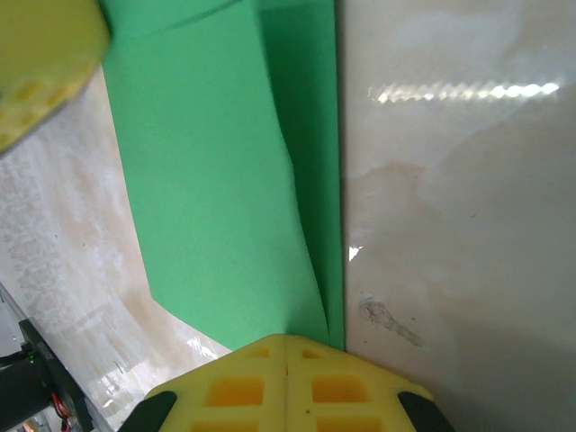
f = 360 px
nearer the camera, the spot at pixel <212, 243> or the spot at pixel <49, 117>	the spot at pixel <212, 243>
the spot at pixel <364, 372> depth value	7.0 centimetres
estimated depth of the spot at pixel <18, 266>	36.3 centimetres
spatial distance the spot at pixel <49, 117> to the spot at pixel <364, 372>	17.9 centimetres
